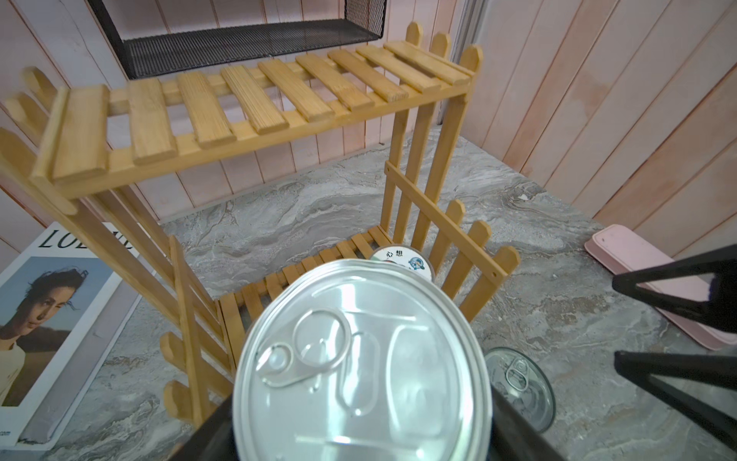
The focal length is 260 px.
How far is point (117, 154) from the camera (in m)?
0.13
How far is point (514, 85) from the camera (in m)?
0.61
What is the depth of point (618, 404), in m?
0.32
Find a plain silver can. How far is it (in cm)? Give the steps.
Position in the image: (362, 377)
Edge pixels: (240, 360), (483, 360)
Size in the image = 483 - 240 = 243 px
Real size ≈ 7.5 cm
Distance from the camera = focal length × real size / size in the image = 260 × 7.5 / 243 = 8.0 cm
